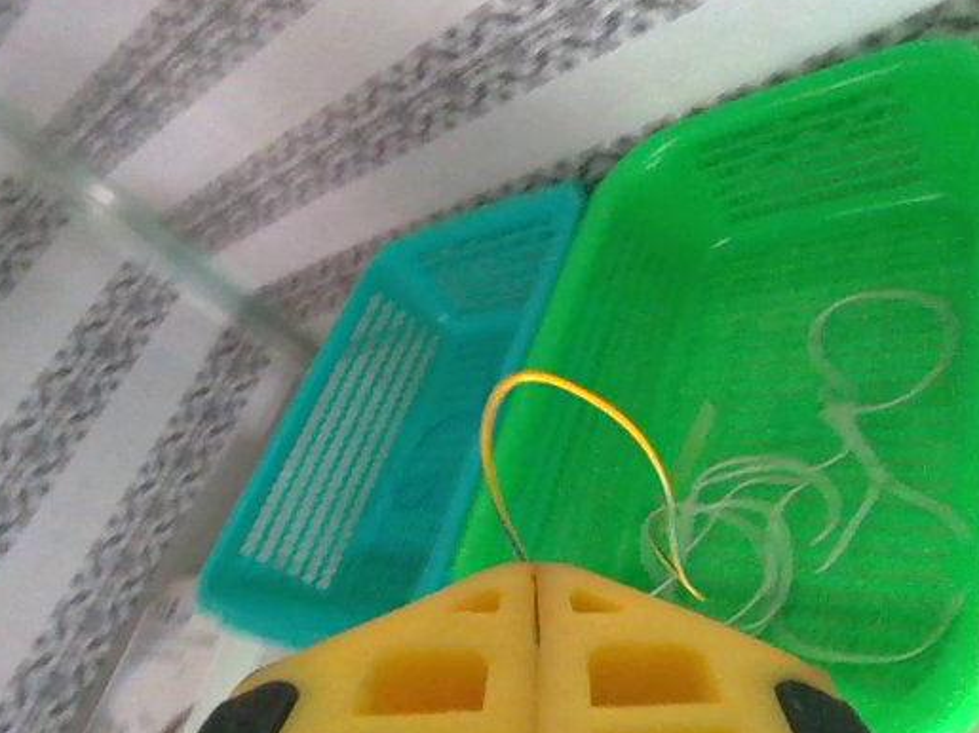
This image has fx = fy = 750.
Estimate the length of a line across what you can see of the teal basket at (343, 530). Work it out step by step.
Actual size ≈ 35.2 cm
Edge pixels: (286, 645), (526, 196)
Apparent size = sqrt((526 - 286)^2 + (645 - 196)^2) = 509 px
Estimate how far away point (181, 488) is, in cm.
81.6
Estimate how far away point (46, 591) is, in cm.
70.4
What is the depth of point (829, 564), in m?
0.368
